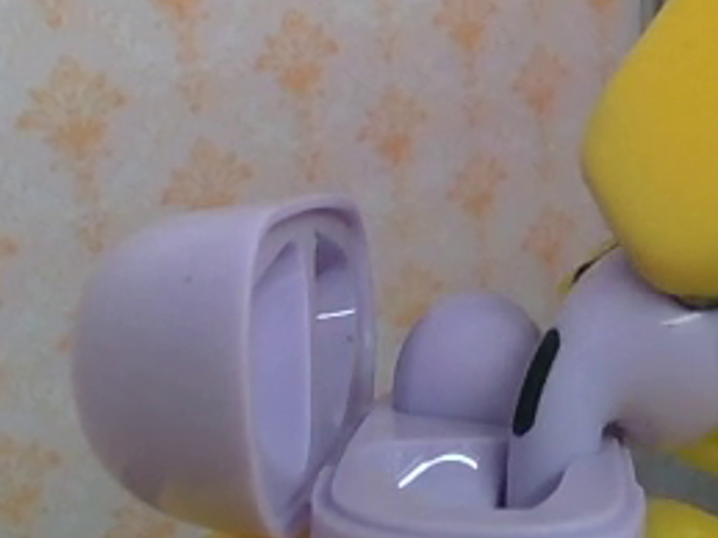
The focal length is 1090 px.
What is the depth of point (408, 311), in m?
0.763
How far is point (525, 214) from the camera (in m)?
0.831
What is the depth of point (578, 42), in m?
0.838
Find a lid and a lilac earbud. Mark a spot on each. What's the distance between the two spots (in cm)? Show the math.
Lid: at (223, 334), depth ≈ 5.9 cm
Lilac earbud: at (641, 367), depth ≈ 7.2 cm
Difference in the image plane ≈ 2.5 cm
Depth difference = 7.2 - 5.9 = 1.3 cm
Straight-line distance = sqrt(difference in the image plane^2 + depth difference^2) = sqrt(2.5^2 + 1.3^2) = 2.8 cm
